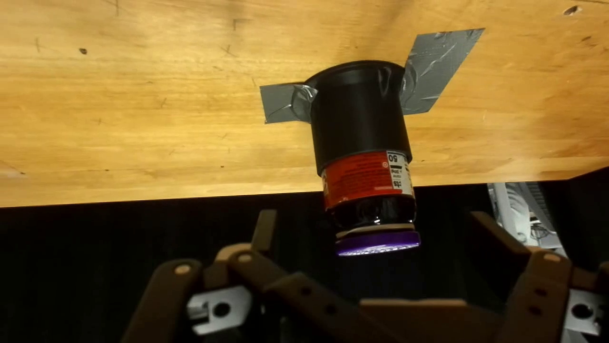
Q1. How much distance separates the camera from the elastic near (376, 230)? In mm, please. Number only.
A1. 254

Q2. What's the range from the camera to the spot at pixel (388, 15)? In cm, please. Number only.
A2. 22.7

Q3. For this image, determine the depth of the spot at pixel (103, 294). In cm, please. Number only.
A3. 62.5

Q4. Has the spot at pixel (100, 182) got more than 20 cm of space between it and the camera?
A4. yep

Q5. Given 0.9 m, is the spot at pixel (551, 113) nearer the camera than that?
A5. yep

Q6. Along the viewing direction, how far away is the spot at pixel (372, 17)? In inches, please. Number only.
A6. 8.9

